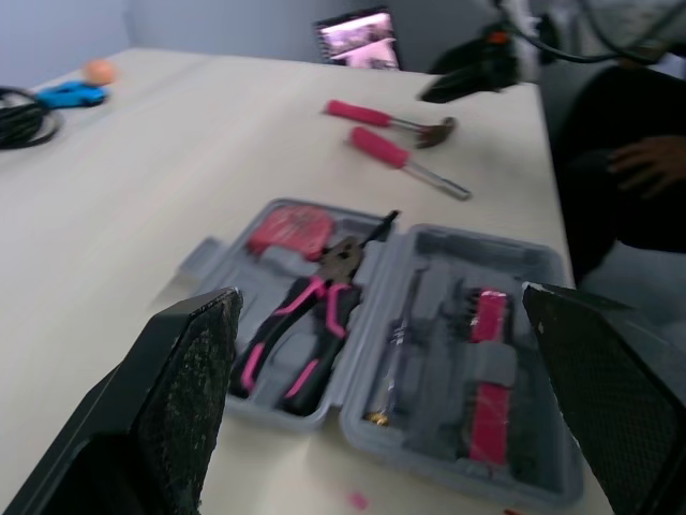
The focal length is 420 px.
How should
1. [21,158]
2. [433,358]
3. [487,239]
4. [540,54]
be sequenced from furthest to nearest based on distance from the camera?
[21,158]
[540,54]
[487,239]
[433,358]

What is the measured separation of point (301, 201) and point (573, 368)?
1.004ft

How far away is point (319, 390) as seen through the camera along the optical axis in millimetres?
234

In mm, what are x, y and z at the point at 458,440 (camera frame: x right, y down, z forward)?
(59, 96, 220)

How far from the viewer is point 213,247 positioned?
1.053ft

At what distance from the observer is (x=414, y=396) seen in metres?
0.24

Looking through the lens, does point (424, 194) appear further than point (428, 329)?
Yes

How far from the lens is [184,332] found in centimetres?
7.0

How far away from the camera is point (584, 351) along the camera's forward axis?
7.8cm

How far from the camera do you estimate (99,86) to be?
651mm

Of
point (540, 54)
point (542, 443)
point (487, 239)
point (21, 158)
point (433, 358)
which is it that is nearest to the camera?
point (542, 443)

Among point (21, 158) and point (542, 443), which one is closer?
point (542, 443)

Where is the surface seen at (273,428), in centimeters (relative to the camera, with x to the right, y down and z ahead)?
(-3.8, 9.2, 22.6)

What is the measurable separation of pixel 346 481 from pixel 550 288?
15.9cm

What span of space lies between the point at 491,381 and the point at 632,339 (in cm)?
18.1

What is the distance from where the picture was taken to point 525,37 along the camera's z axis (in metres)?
0.38

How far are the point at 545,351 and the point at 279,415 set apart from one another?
165mm

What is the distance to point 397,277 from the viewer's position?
0.30m

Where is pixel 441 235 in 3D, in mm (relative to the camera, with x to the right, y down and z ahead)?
(76, -18, 334)

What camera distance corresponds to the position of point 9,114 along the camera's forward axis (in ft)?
1.61

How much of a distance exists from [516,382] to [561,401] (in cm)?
16.9

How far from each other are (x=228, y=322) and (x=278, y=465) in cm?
14.7

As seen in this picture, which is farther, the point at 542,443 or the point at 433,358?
the point at 433,358
